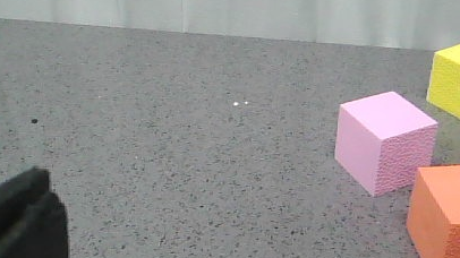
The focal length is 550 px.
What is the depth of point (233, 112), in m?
0.59
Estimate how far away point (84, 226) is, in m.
0.43
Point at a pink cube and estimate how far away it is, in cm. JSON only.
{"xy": [386, 136], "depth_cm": 44.8}
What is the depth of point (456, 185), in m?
0.40
